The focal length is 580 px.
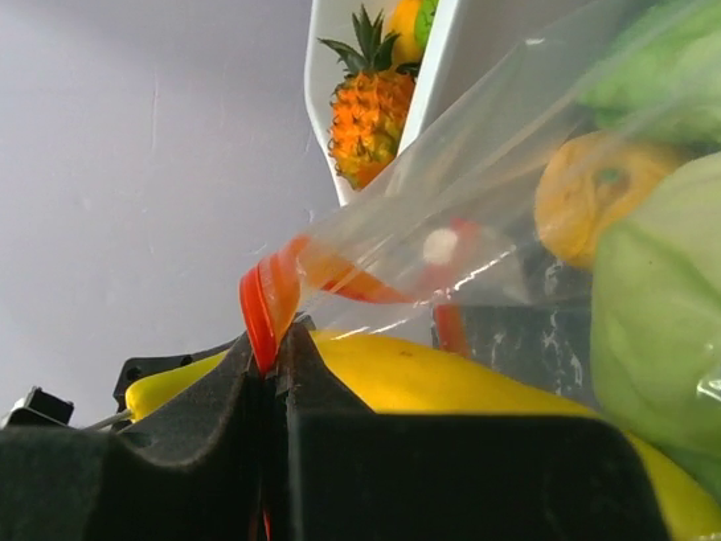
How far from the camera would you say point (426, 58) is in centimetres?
35.4

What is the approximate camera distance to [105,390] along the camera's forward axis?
663 millimetres

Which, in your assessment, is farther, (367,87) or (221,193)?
(221,193)

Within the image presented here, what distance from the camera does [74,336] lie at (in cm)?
64.9

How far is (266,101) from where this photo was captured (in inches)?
27.35

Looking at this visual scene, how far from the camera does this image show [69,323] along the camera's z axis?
646mm

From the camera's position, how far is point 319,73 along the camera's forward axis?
645mm

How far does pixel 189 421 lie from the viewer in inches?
3.27

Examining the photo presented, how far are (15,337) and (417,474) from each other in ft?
2.376

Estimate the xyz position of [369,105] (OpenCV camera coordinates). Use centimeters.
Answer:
(0.7, -14.2, 49.4)

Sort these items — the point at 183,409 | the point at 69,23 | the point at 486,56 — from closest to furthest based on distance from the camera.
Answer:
the point at 183,409 → the point at 486,56 → the point at 69,23

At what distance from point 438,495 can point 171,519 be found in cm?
2.9

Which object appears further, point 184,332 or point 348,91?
point 184,332

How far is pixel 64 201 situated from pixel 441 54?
49.3 cm

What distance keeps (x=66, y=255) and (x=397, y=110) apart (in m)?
0.419

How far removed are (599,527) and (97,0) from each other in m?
0.749

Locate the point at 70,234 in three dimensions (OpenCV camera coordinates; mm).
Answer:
(-339, -42, 639)

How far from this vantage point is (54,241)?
634 millimetres

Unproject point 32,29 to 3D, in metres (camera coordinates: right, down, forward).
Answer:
(-0.371, -0.273, 0.609)

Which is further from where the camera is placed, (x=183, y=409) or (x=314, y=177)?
(x=314, y=177)

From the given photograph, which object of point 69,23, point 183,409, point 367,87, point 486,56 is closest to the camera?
point 183,409

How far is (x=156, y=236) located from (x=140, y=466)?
2.197 feet

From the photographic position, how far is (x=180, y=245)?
2.222ft
